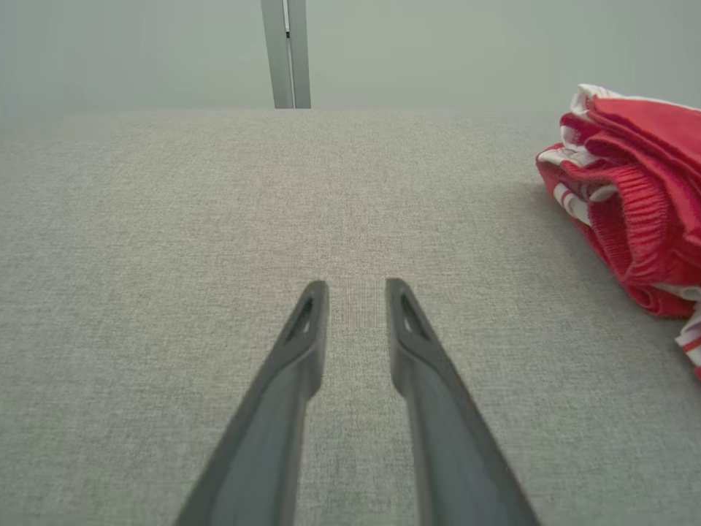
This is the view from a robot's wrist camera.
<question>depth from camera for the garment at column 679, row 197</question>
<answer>Close to 15.6 centimeters.</answer>
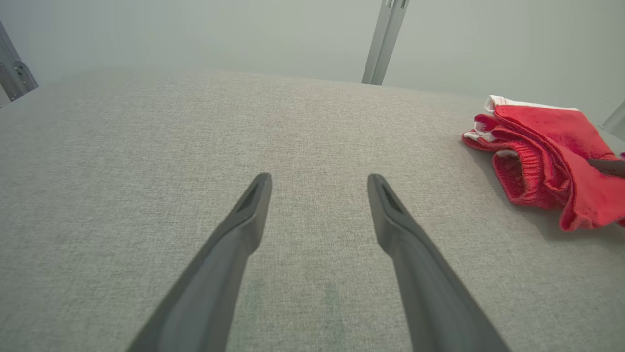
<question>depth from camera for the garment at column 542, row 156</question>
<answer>Close to 20.1 centimeters.</answer>
